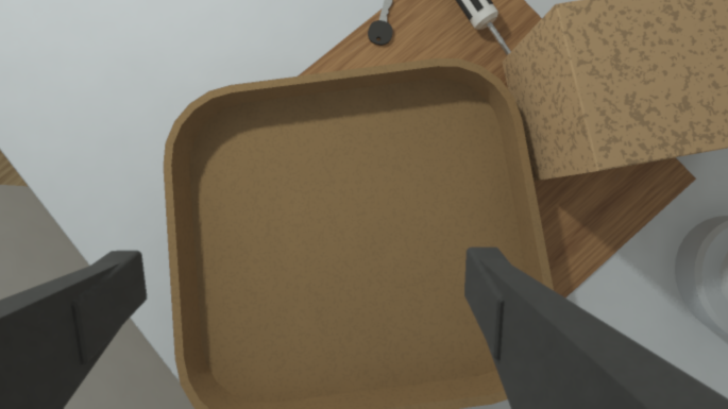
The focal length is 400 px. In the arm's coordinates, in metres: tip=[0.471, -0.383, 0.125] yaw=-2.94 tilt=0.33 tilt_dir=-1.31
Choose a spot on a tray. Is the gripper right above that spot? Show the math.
Tray: at (344, 236)
Where the gripper would land: (347, 229)
Gap right in the image ≈ -0.001 m
Gap up in the image ≈ -0.006 m
Image right, in the arm's axes = (cos(yaw), sin(yaw)) = (cos(-2.94), sin(-2.94)) = (-0.980, -0.200)
Image up, in the arm's axes = (-sin(yaw), cos(yaw)) = (0.200, -0.980)
Move = gap right · image right + gap up · image up = -0.001 · (-0.980, -0.200) + (-0.006) · (0.200, -0.980) = (0.000, 0.006) m
Goal = tip + move = (0.471, -0.383) + (0.000, 0.006) = (0.471, -0.377) m
Length of the move = √(0.000² + 0.006²) = 0.006 m
Lined up (within 0.02 m)? 0.006 < 0.02, so yes
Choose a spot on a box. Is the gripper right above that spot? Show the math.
Box: at (664, 72)
Where the gripper would land: (347, 229)
Gap right in the image ≈ 0.184 m
Gap up in the image ≈ 0.091 m
Image right, in the arm's axes = (cos(yaw), sin(yaw)) = (cos(-2.94), sin(-2.94)) = (-0.980, -0.200)
Image up, in the arm's axes = (-sin(yaw), cos(yaw)) = (0.200, -0.980)
Move = gap right · image right + gap up · image up = 0.184 · (-0.980, -0.200) + 0.091 · (0.200, -0.980) = (-0.162, -0.126) m
Goal = tip + move = (0.471, -0.383) + (-0.162, -0.126) = (0.309, -0.509) m
Length of the move = √((-0.162)² + (-0.126)²) = 0.205 m
Lined up (within 0.02 m)? 0.205 ≥ 0.02, so no
